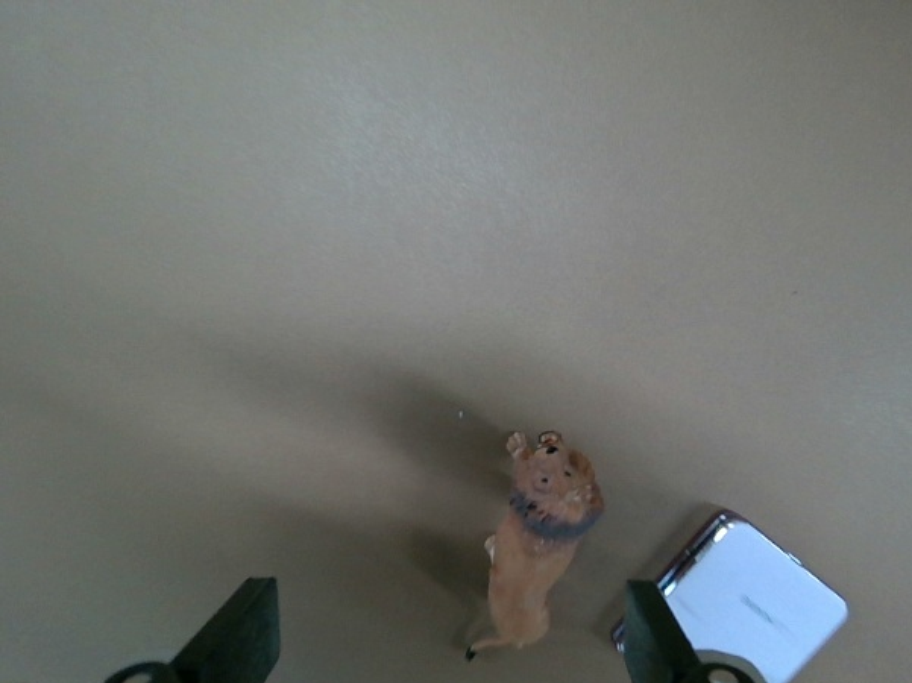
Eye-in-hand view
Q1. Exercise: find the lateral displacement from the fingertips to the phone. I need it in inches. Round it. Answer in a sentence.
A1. To be in line with the phone, the fingertips should slide 5 inches right.

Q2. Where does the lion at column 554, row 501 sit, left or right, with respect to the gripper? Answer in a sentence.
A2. To line up with the lion, the gripper must shift right.

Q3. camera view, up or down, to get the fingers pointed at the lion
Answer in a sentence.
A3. Aiming the end effector at the lion requires, in the camera image, a move up.

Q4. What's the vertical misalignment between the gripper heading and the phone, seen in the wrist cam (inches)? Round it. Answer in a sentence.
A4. According to the wrist camera, the phone sits relative to the claw's center line at 2 inches down.

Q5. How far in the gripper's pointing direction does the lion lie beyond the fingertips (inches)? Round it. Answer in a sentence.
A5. The remaining forward travel before the fingers are even with the lion is 2 inches.

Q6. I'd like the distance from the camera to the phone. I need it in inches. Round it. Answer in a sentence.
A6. The phone sits 11 inches from the camera.

